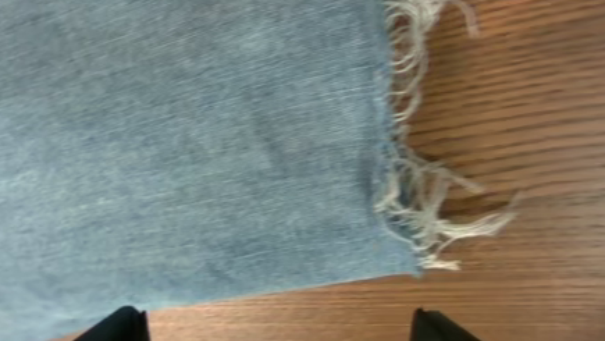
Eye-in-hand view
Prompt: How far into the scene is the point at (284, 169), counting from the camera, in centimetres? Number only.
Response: 14.7

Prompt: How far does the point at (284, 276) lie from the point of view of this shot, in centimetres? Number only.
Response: 16.8

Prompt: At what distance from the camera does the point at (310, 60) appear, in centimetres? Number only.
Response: 13.0

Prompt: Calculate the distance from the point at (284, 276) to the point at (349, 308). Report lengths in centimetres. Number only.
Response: 2.8

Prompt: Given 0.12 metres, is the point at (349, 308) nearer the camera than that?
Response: no

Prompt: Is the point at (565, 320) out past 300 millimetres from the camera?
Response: no

